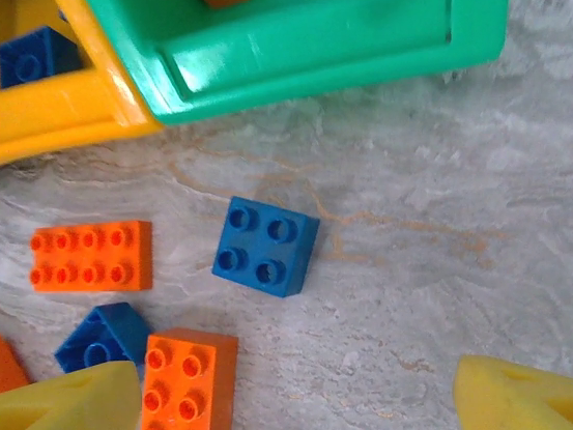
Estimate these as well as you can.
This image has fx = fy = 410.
Query: For the orange brick near column 182, row 407 to stay on its side of the gripper but get farther away, must it move left or right in the camera's view?
Result: left
Query: From the camera's view, is it false that the orange brick near column 182, row 407 is to the right of the gripper?
Result: yes
